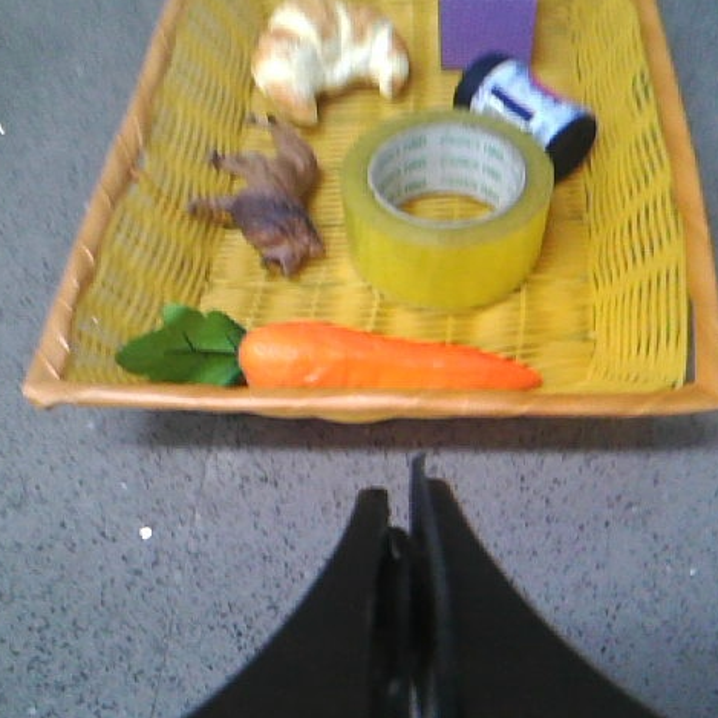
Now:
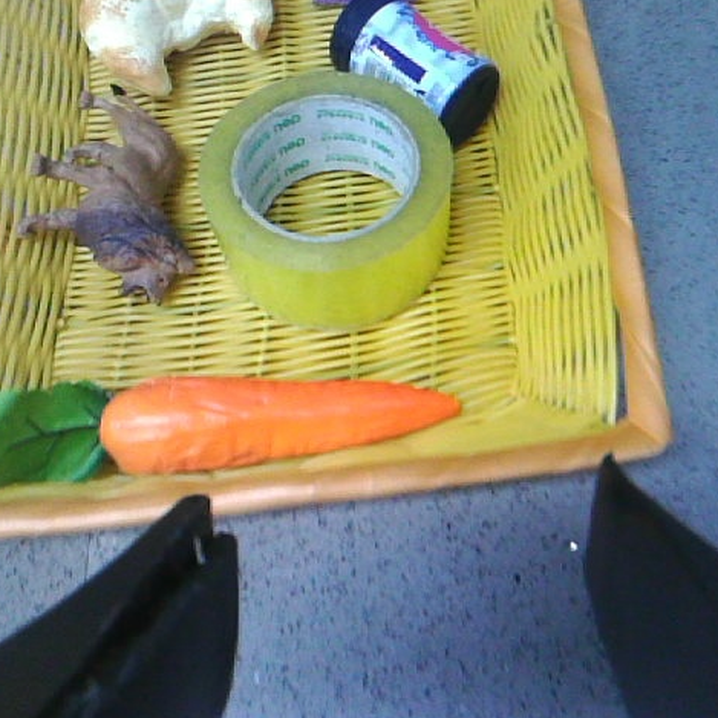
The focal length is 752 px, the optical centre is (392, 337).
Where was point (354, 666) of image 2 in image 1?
hidden
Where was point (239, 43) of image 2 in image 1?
[375, 94]
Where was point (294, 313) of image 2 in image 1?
[405, 289]
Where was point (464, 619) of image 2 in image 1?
[530, 555]
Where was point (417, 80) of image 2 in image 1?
[527, 119]
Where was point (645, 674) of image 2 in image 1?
on the gripper
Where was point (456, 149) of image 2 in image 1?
[552, 185]
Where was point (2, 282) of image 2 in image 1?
[167, 243]
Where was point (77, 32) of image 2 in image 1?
[246, 72]
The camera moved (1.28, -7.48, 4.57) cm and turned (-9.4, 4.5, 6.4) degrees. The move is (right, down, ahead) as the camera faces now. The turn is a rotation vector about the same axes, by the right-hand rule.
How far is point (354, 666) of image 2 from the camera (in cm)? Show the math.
In image 1: hidden, so can't triangulate
Estimated depth ≈ 29.2 cm
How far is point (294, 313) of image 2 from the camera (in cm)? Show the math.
In image 1: (405, 289)
Lens distortion: small
Without the rotation = (405, 289) rotated by (9.4, -4.5, -6.4) degrees = (333, 165)
Shift in y = 165 - 313 = -148 px
Pixels from centre = 165 - 337 = -172 px
Depth = (focal length · move down - pixels from centre · move ahead) / shift = (752 · (-7.48) - (-172) · 4.57) / (-148) = (-5624.96 - (-786.04)) / (-148) = -4838.92 / (-148) = 32.7 cm
